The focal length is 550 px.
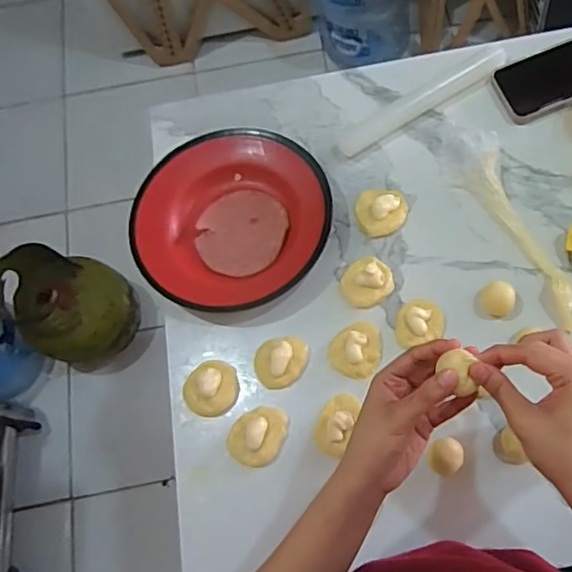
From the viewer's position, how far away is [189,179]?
66.8 centimetres

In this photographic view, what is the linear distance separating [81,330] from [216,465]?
95.7 cm

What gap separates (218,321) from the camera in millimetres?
614

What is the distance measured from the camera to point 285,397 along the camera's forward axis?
0.570m

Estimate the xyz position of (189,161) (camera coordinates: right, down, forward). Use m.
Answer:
(-0.094, -0.130, 0.670)

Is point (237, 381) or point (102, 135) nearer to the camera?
point (237, 381)

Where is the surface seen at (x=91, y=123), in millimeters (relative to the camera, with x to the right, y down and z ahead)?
(-541, -466, 1918)

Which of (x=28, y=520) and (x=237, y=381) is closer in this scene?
(x=237, y=381)

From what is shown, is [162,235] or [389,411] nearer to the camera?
[389,411]

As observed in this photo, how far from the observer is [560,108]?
60.3cm

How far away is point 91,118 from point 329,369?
5.207ft

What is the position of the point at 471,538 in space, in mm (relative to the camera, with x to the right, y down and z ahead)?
(175, 240, 474)

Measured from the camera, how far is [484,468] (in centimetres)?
48.7

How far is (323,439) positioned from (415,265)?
0.209m

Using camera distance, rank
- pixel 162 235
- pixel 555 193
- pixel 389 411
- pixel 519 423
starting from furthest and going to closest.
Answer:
pixel 162 235 > pixel 555 193 > pixel 389 411 > pixel 519 423

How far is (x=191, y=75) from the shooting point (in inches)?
77.49

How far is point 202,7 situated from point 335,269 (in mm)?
1442

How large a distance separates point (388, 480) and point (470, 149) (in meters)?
0.385

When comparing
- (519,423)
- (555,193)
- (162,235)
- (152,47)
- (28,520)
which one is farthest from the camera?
(152,47)

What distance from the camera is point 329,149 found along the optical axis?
66.6 centimetres

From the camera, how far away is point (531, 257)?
0.550 meters

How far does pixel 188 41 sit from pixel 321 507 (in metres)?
1.775

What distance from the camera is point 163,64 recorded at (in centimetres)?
192.7
